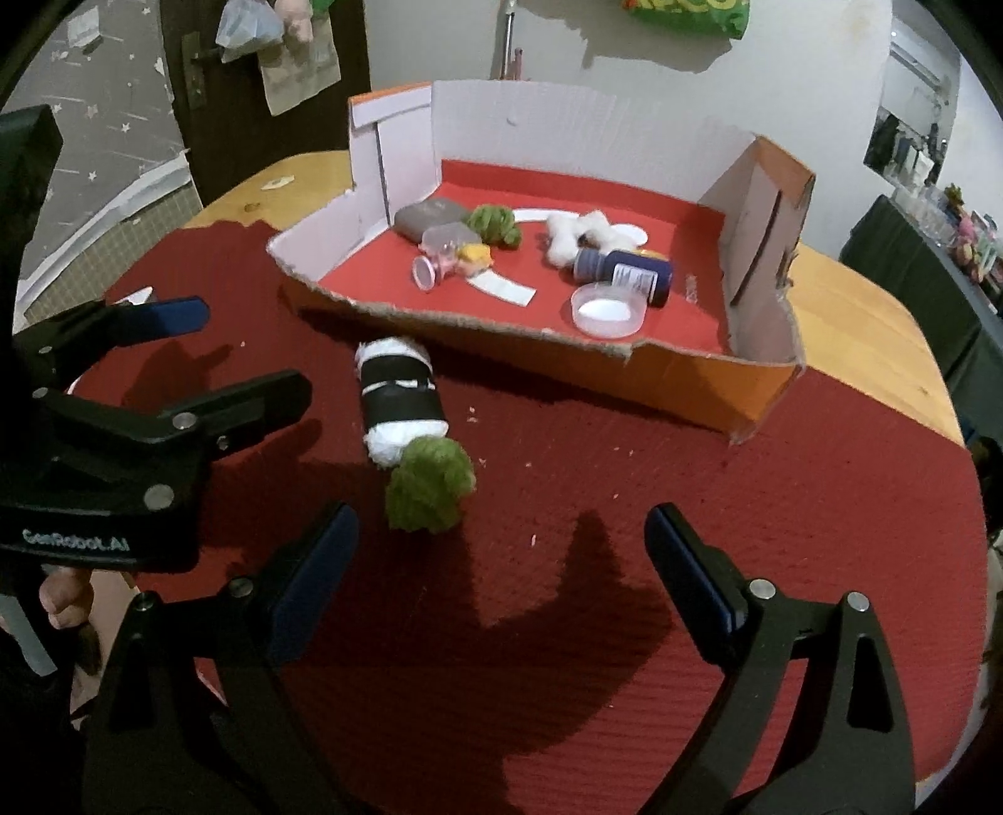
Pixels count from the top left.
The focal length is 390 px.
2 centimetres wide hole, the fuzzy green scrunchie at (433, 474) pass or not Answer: No
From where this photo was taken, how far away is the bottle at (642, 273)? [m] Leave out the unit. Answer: 0.204
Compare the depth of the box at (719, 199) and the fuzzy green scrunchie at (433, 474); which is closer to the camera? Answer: fuzzy green scrunchie
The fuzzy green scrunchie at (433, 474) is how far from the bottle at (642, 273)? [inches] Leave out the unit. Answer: 6.4
